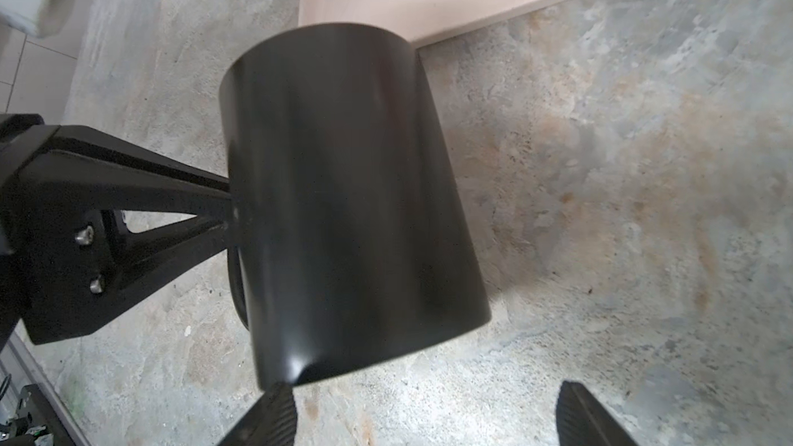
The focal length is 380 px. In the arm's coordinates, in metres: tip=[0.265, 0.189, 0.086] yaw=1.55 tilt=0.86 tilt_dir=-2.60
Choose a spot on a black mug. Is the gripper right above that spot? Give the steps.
Black mug: at (350, 232)
Spot straight below the gripper: (527, 350)
Gap right in the image ≈ -0.030 m
Gap up in the image ≈ 0.040 m
Image right, in the arm's axes = (cos(yaw), sin(yaw)) = (cos(1.55), sin(1.55)) = (0.021, 1.000)
Image up, in the arm's axes = (-sin(yaw), cos(yaw)) = (-1.000, 0.021)
Move = gap right * image right + gap up * image up = -0.030 * (0.021, 1.000) + 0.040 * (-1.000, 0.021) = (-0.041, -0.029) m
Target = tip + move = (0.265, 0.189) + (-0.041, -0.029) = (0.224, 0.160) m
Distance to move = sqrt((-0.041)^2 + (-0.029)^2) = 0.050 m
Lined up (within 0.02 m)? 0.050 >= 0.02, so no
